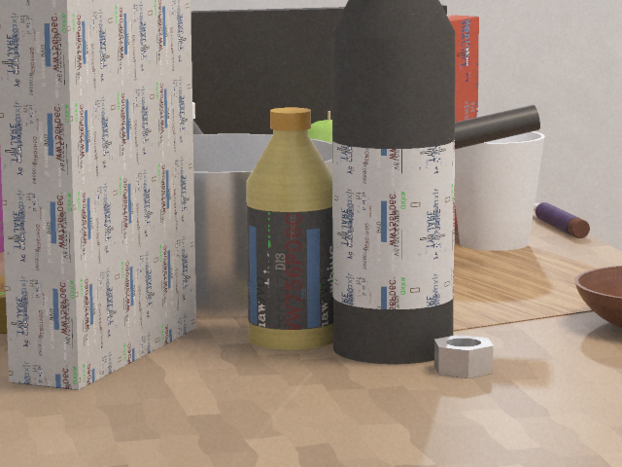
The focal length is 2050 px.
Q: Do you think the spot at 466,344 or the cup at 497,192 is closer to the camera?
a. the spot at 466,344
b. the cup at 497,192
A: a. the spot at 466,344
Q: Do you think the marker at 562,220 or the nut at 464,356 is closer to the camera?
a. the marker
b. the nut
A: b. the nut
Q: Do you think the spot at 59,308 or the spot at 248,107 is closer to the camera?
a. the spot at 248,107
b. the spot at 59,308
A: b. the spot at 59,308
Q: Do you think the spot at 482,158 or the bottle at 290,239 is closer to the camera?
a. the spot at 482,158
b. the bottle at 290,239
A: b. the bottle at 290,239
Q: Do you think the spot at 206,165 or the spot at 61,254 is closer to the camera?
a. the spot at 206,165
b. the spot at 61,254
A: b. the spot at 61,254
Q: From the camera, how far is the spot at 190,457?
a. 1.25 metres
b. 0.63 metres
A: a. 1.25 metres
